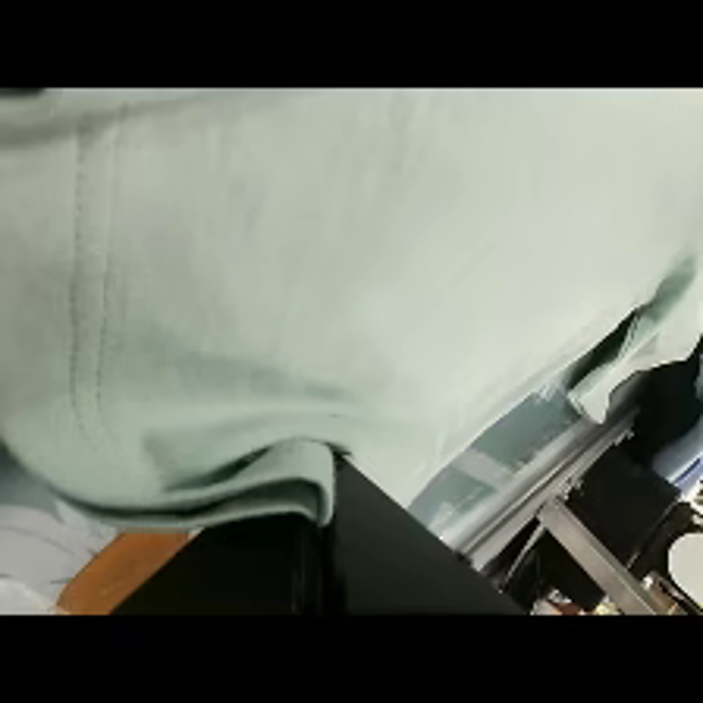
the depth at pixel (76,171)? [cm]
10.9
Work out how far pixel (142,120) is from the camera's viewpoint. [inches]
4.4
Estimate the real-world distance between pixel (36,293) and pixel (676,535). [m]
0.629
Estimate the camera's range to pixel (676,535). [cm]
62.6
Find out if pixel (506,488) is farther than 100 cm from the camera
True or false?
false
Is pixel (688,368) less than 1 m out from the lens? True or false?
true
